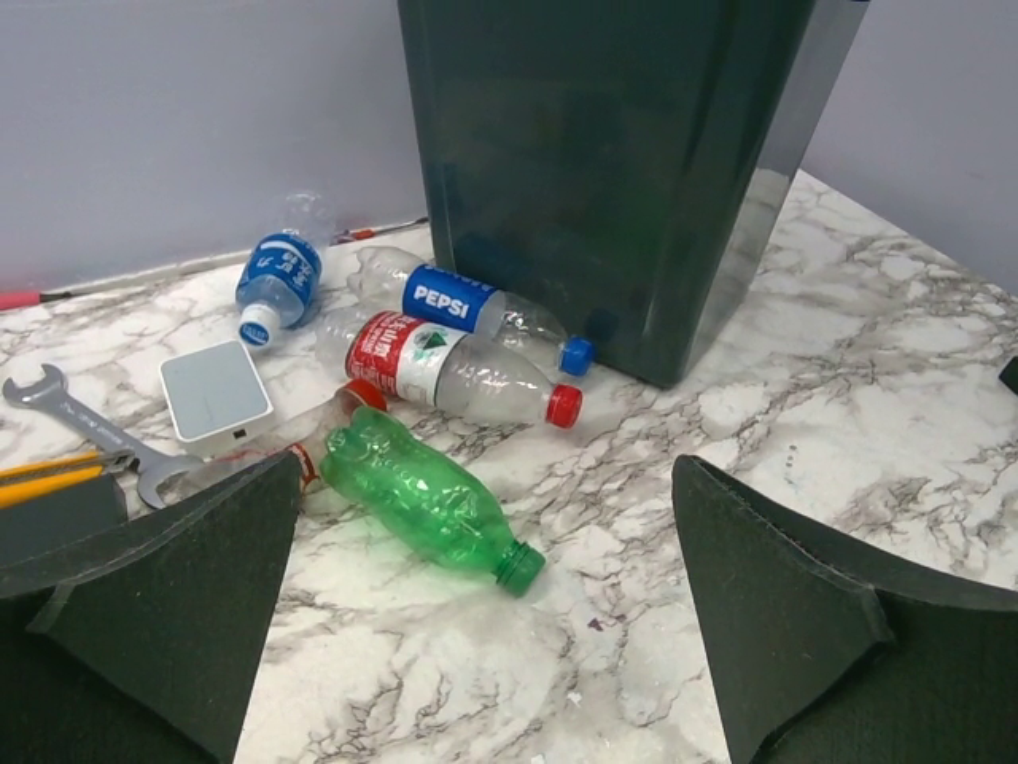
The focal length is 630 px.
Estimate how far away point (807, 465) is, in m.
0.48
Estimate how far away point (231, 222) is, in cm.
66.4
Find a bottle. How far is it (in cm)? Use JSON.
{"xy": [436, 508], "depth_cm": 38.0}
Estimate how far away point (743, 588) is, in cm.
10.4
